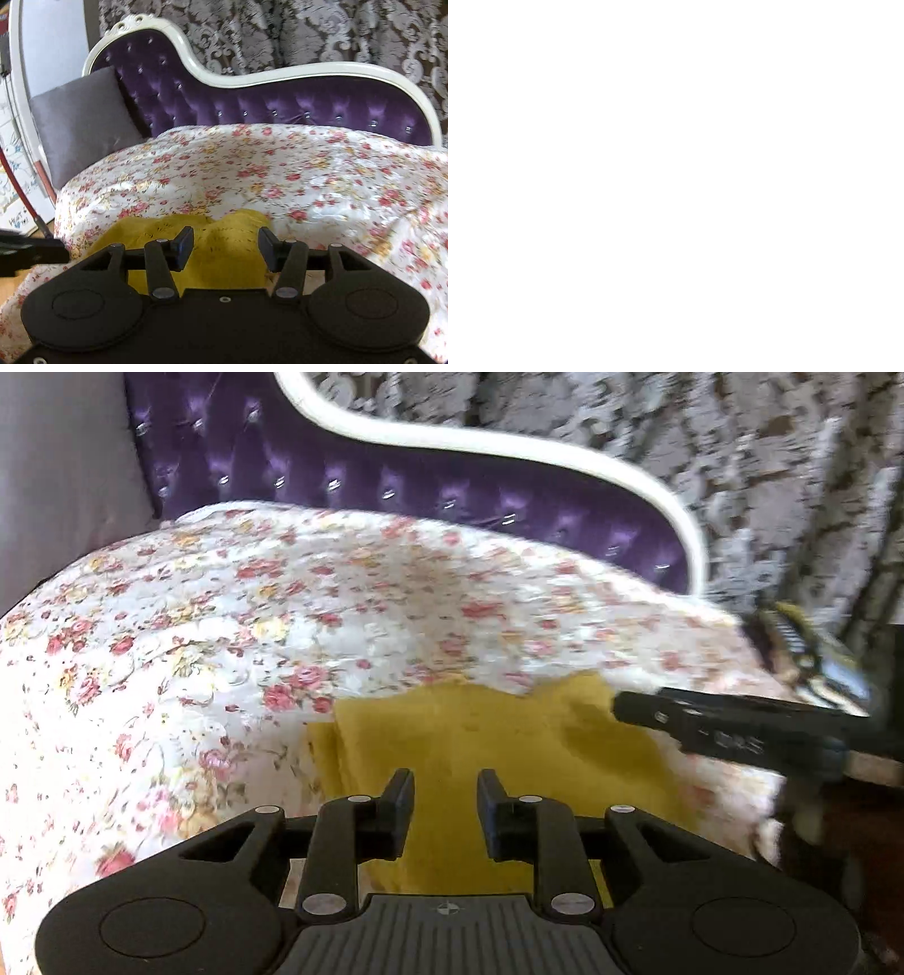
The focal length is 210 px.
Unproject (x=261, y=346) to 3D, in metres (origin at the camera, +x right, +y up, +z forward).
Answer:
(0.008, -0.038, 0.037)

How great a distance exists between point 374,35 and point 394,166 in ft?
1.23

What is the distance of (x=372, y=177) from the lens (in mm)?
297

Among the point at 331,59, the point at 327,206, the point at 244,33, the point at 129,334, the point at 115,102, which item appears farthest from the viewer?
the point at 115,102

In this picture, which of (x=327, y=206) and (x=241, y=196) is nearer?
(x=327, y=206)

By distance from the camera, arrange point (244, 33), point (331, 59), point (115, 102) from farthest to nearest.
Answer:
point (115, 102)
point (244, 33)
point (331, 59)

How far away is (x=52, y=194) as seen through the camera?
0.72 metres

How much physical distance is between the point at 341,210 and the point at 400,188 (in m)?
0.15

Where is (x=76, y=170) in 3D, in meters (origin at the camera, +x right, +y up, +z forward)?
(-0.470, 0.044, 0.534)

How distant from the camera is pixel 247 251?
178mm

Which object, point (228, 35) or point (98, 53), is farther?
point (98, 53)

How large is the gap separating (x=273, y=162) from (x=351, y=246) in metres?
0.24

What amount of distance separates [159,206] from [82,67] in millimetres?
871

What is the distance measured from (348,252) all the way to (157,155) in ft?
1.72

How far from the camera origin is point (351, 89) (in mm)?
418

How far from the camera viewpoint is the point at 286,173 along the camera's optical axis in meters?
0.35

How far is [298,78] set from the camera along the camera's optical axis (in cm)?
49.8

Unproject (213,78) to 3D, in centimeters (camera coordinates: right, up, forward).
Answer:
(-4.5, 36.3, 65.4)

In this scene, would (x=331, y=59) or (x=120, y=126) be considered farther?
(x=120, y=126)

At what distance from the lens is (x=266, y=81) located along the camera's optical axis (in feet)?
1.83

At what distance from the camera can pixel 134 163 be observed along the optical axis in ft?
1.72

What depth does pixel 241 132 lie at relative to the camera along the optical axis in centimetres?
54.7

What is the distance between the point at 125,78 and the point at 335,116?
0.76m
